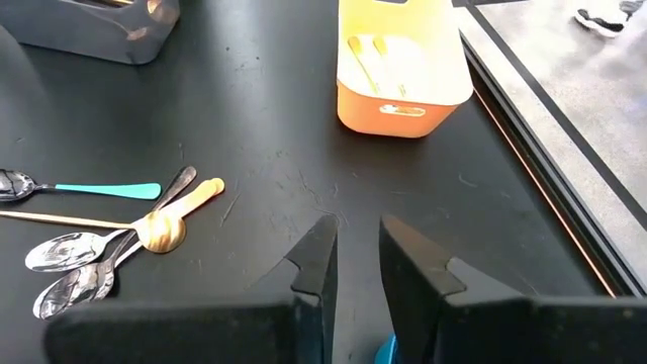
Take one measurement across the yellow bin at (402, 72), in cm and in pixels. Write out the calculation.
Actual size ~ 14.6 cm
Edge pixels: (338, 68), (467, 68)
Size in pixels = 467 - 338 = 129 px
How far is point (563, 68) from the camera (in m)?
1.731
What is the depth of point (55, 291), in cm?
29.0
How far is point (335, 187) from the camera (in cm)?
37.3
